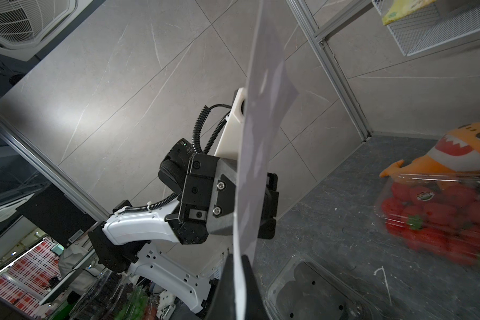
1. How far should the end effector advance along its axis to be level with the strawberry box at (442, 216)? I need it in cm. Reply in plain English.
Counting only the direction the gripper points, the strawberry box at (442, 216) is ahead of the jaw tips by 18.2 cm.
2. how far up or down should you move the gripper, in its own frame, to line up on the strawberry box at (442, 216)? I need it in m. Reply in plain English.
The gripper's vertical error to the strawberry box at (442, 216), expressed in its own frame, is 0.135 m down.
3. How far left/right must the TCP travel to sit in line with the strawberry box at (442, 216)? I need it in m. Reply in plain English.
Laterally, the strawberry box at (442, 216) lies away from the gripper tips by 0.355 m right.
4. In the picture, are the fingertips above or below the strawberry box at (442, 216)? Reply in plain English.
The fingertips appear below the strawberry box at (442, 216) in the picture.
